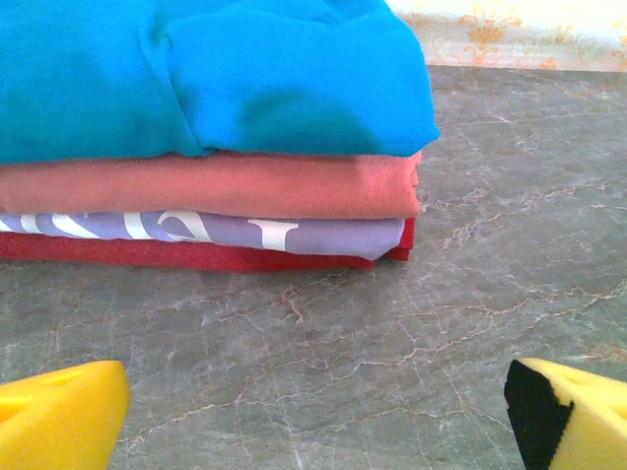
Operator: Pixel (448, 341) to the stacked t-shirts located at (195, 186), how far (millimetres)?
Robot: 136 mm
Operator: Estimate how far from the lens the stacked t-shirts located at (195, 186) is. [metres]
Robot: 0.154 m
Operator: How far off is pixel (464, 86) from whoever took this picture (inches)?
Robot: 14.4 in
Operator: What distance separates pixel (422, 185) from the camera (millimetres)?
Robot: 266 mm
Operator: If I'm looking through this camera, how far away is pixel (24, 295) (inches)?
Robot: 8.1 in
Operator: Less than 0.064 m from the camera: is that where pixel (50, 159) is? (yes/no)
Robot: no
